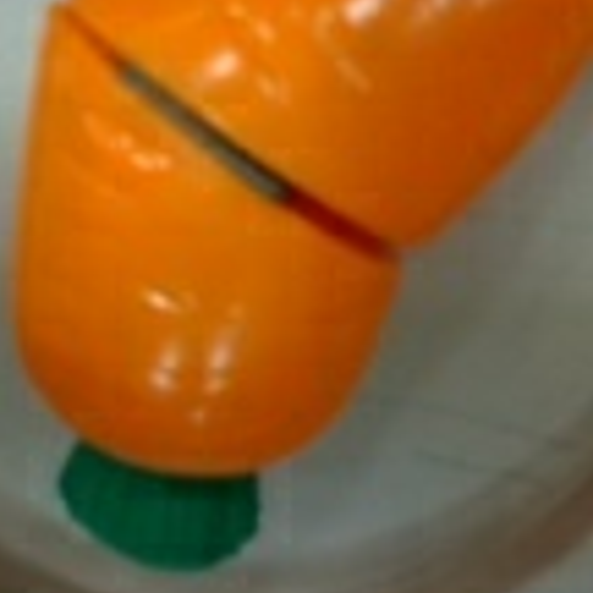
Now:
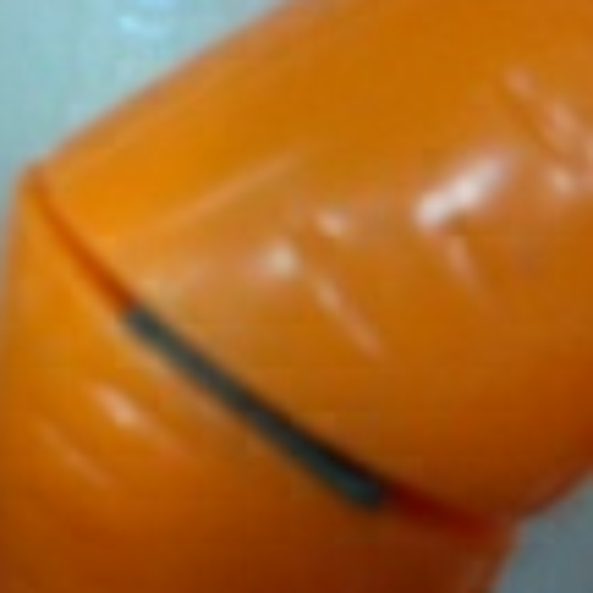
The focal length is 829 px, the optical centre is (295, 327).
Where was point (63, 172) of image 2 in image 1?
out of view
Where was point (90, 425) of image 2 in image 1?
[102, 154]
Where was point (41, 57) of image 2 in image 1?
out of view
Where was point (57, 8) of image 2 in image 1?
out of view
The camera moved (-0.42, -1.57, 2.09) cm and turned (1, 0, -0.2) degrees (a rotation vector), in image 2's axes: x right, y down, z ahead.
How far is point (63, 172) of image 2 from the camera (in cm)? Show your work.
In image 1: out of view, so can't triangulate
Estimated depth ≈ 4.0 cm
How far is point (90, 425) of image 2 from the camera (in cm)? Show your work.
In image 1: (102, 154)
Lens distortion: small
Corrected for the turn = (102, 154) rotated by (-1, 0, 0.2) degrees = (103, 168)
Disparity in y = 168 - 425 = -257 px
Pixels from centre = 168 - 327 = -159 px
Depth = (focal length * move down - pixels from centre * move ahead) / disparity = (829 * (-1.57) - (-159) * 2.09) / (-257) = (-1301.53 - (-332.31)) / (-257) = -969.22 / (-257) = 3.8 cm
